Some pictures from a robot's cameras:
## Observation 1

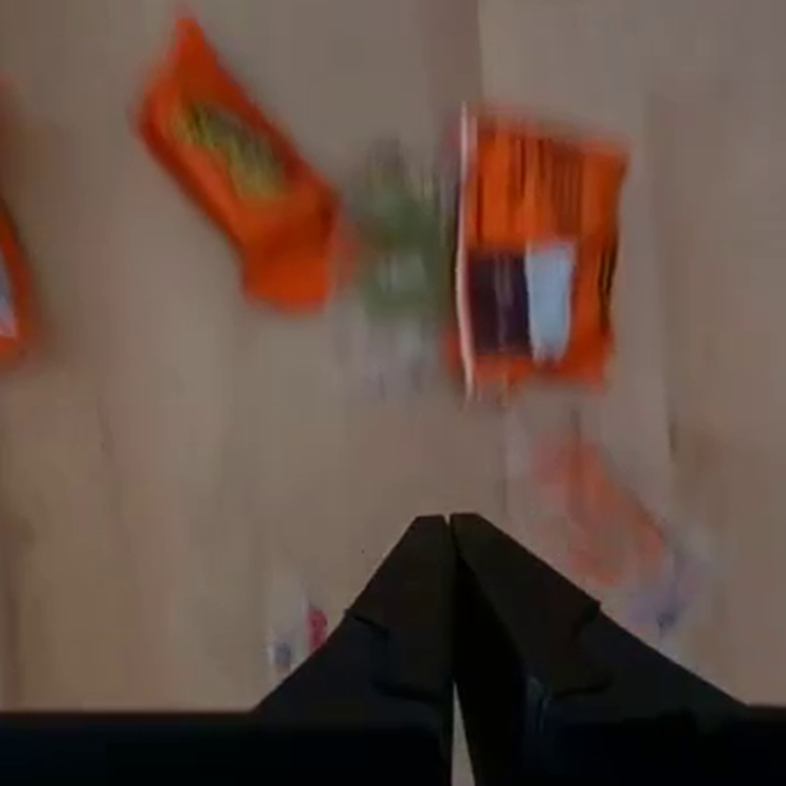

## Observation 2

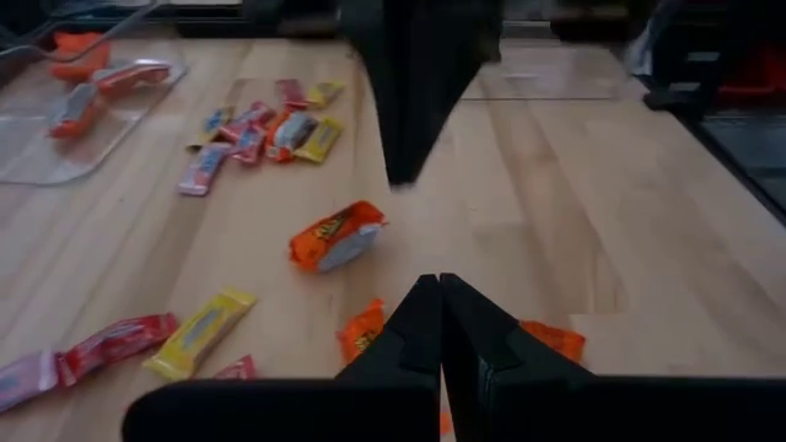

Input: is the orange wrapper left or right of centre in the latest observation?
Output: Right.
